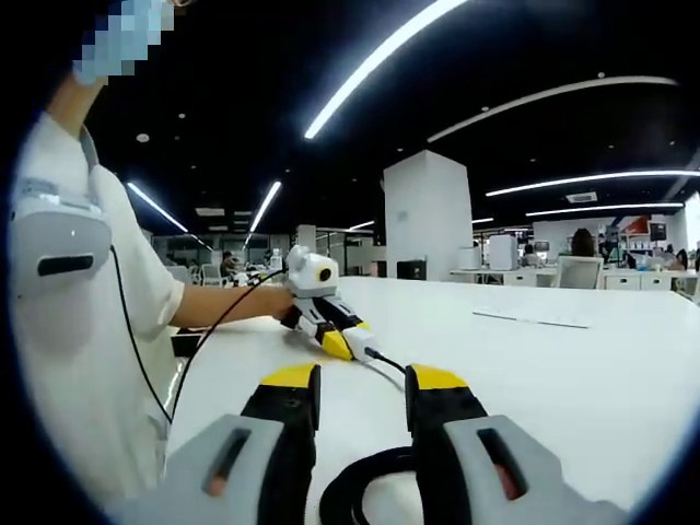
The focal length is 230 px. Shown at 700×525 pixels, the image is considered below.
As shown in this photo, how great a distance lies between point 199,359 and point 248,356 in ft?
0.259

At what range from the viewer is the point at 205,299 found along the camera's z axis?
37.2 cm

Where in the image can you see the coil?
(368, 487)

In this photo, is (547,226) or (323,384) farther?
(547,226)

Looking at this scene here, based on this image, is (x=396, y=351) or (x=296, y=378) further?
(x=396, y=351)

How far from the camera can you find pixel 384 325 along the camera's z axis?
47.4cm

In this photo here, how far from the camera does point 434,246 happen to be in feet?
9.921

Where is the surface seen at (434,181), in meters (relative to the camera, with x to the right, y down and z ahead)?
(1.068, -1.250, 3.106)

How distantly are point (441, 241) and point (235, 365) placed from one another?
3.150 meters

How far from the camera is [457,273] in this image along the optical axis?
2793 millimetres

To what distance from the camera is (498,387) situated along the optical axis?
18.8 centimetres

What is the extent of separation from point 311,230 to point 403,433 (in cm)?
574.1

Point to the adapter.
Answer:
[358,343]

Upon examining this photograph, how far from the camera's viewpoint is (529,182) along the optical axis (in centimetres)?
365.5

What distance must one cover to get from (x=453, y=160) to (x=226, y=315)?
13.550 feet

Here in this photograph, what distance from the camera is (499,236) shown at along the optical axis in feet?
7.626

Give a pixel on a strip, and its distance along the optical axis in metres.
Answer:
[531,319], 0.401 metres

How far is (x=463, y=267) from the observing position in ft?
8.886

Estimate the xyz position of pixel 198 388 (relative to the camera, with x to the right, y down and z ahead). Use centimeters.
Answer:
(-18.0, 13.5, 18.0)

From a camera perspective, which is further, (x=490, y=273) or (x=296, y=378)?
(x=490, y=273)
